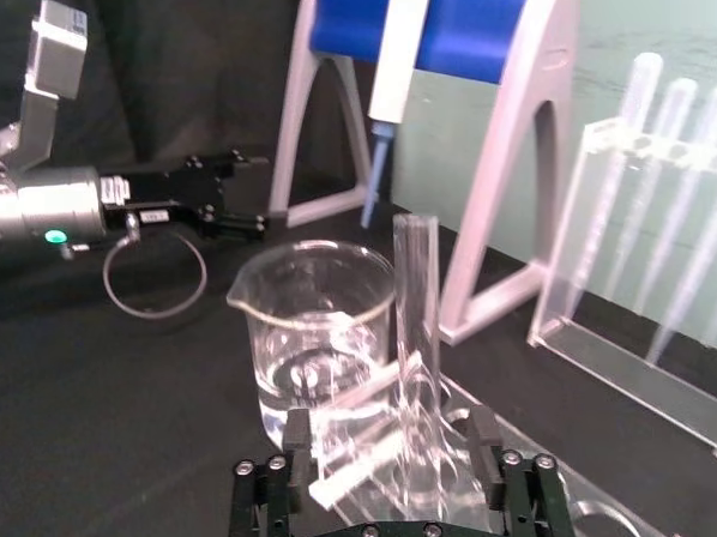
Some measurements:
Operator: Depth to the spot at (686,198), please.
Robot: 303 millimeters.
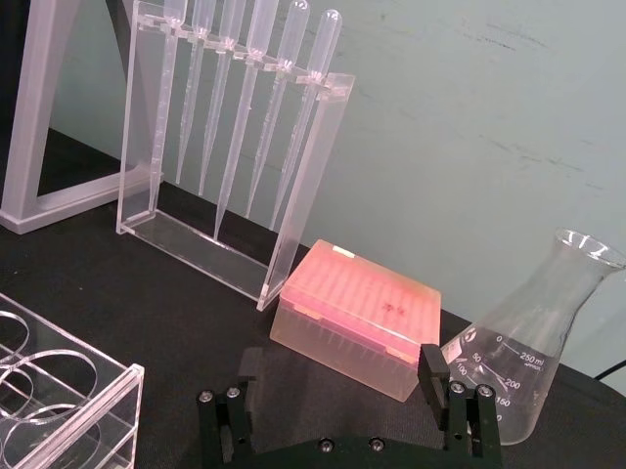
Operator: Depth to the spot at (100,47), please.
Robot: 755 millimeters.
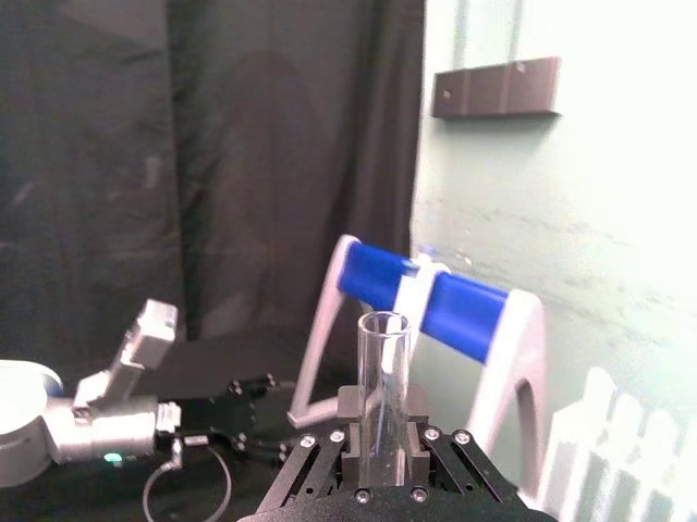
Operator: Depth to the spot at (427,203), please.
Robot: 991 millimeters.
